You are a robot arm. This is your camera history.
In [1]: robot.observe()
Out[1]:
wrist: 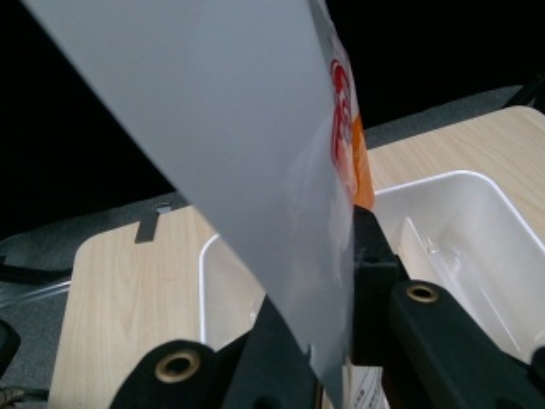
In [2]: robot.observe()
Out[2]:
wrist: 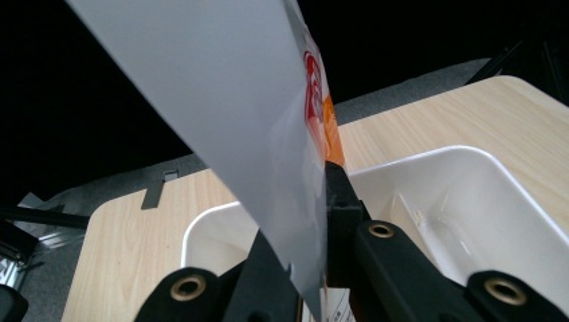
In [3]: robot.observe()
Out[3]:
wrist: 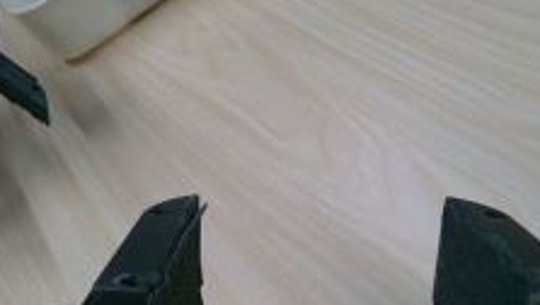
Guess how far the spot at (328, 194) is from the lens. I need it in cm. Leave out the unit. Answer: 22.9
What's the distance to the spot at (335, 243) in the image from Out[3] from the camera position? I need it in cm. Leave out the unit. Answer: 21.3
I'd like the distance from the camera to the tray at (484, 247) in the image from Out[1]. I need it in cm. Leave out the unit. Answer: 30.2
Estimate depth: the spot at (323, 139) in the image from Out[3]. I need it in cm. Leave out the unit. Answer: 25.1
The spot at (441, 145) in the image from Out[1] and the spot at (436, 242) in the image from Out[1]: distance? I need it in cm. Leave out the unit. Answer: 16.1
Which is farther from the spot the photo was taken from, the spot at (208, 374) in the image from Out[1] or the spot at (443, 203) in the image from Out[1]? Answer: spot at (443, 203) in the image from Out[1]
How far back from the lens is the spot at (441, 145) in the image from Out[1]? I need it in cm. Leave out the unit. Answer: 44.5
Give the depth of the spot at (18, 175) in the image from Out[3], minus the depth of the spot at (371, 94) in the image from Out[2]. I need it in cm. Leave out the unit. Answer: -91.5
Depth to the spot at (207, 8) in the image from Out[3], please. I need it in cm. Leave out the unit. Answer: 36.1
